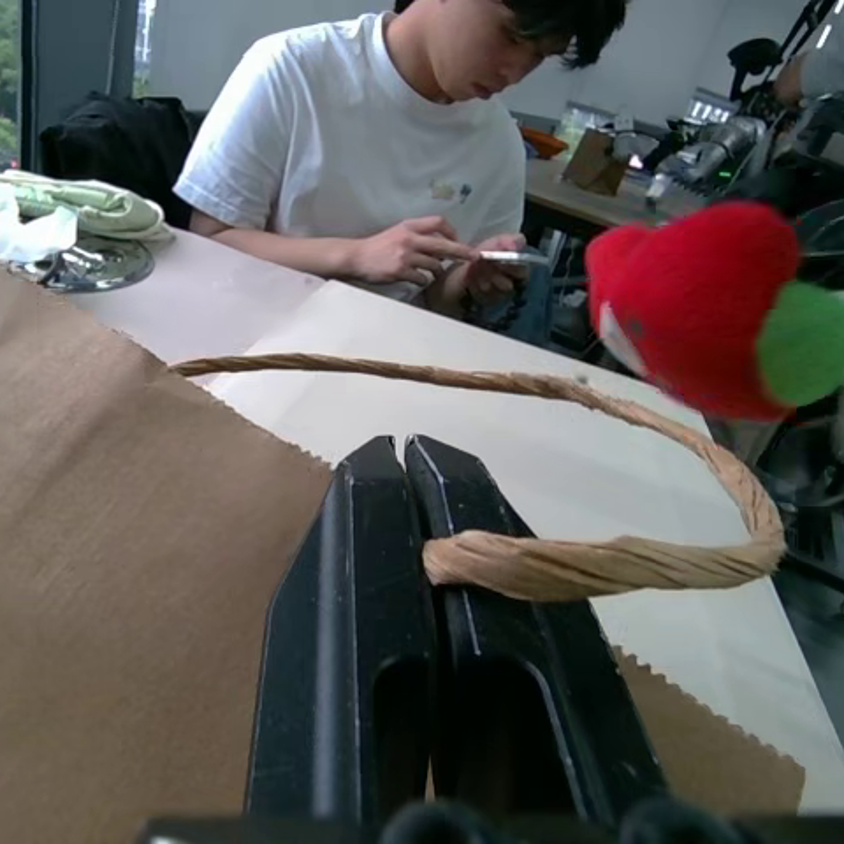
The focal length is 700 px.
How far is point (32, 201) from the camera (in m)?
0.610
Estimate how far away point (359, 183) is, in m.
0.887
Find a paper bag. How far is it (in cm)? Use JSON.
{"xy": [43, 540], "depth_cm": 10.8}
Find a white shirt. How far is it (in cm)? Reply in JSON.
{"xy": [317, 145], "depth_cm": 86.4}
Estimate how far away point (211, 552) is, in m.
0.107
